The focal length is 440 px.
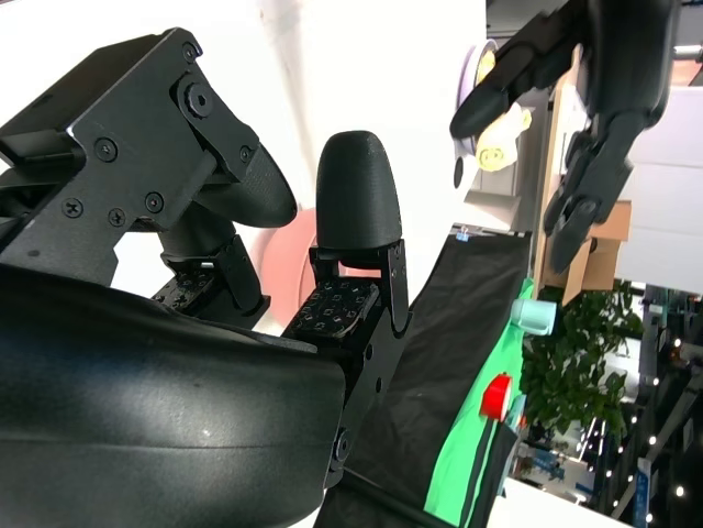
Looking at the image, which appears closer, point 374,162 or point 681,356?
point 374,162

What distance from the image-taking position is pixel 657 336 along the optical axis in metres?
4.639

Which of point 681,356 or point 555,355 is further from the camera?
point 681,356

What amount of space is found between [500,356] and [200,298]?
960 millimetres

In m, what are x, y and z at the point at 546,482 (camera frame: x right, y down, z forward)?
(2.008, 2.249, 4.482)

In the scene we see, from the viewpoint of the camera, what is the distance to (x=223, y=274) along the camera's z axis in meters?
0.124

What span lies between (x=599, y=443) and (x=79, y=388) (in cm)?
566.0

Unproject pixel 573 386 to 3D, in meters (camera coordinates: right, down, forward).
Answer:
(1.665, 0.907, 3.262)

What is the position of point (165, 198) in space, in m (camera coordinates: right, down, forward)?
(-0.034, -0.012, 0.077)

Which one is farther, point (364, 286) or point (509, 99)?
point (509, 99)

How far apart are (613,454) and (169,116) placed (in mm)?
6044

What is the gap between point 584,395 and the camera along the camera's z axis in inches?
128.39

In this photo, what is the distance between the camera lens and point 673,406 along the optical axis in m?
4.646

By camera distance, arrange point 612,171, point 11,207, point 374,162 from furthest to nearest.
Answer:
point 612,171
point 374,162
point 11,207

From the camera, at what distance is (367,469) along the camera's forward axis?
2.756ft

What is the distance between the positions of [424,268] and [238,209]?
0.642m

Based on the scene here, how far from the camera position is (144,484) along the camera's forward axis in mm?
59

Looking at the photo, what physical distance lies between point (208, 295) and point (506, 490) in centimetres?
201.4

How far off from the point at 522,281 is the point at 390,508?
23.13 inches

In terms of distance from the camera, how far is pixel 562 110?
1469 millimetres

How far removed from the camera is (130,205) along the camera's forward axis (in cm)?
7.2

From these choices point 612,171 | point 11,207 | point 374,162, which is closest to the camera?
point 11,207

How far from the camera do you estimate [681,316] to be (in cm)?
454.4
